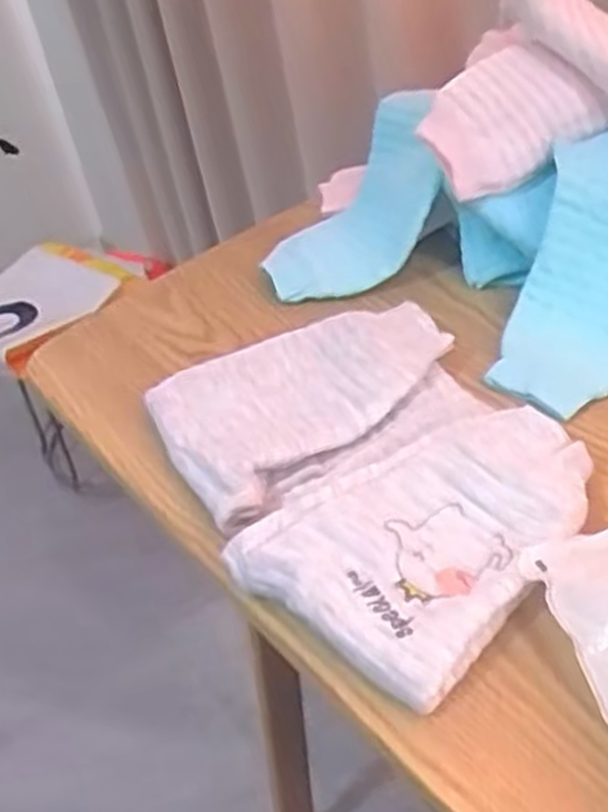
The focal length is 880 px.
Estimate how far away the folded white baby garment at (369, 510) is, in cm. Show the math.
Edges: (156, 384), (478, 656)
Actual size: about 24.1 cm
Size in the image = sqrt((478 - 156)^2 + (656 - 384)^2) = 422 px
Depth = focal length * actual size / size in the image = 880 * 24.1 / 422 = 50.3 cm
